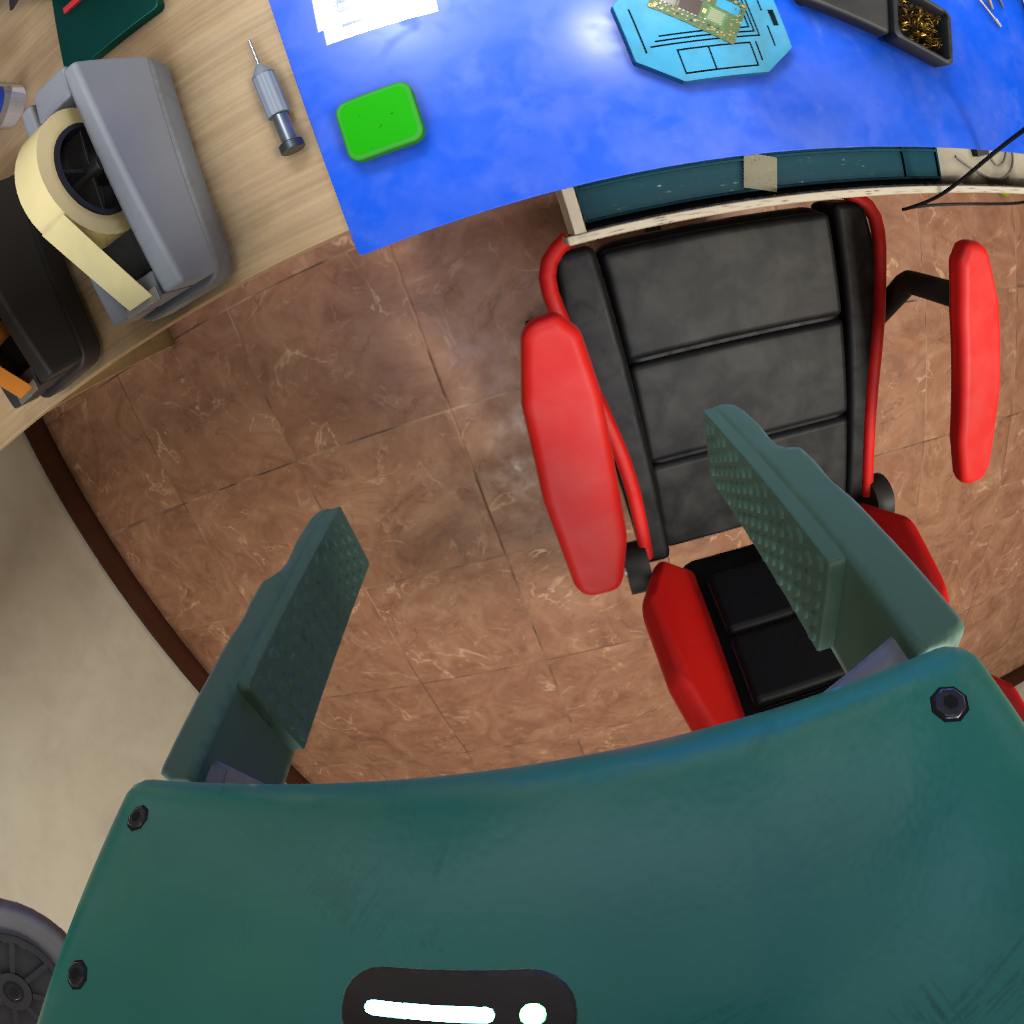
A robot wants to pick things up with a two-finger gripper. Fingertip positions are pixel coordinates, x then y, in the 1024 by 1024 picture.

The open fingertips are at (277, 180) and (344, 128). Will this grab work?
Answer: No

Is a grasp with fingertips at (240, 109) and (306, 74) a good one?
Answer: Yes

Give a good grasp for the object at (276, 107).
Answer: [[252, 108], [297, 83]]

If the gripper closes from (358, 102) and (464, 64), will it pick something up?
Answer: No

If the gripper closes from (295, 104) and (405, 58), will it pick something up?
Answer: No

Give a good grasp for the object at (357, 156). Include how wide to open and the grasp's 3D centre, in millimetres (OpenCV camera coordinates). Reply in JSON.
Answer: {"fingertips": [[332, 144], [435, 106]], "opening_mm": 77, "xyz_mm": [-89, -266, 286]}

